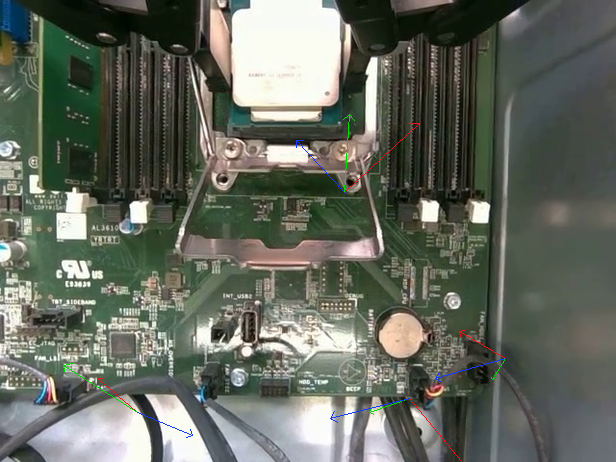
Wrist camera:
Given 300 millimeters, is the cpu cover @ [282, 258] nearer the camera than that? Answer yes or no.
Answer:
Yes
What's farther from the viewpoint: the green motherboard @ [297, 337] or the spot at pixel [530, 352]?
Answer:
green motherboard @ [297, 337]
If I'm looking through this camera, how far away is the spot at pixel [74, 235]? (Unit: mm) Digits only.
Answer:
165
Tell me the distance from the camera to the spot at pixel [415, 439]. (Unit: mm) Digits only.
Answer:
181
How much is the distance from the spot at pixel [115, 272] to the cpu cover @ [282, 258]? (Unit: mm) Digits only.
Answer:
74
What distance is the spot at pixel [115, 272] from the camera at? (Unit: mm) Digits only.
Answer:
167
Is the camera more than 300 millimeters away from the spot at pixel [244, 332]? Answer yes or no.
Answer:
No
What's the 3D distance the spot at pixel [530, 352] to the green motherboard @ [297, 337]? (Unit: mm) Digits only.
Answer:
92
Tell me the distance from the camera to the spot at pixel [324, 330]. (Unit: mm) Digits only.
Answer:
170
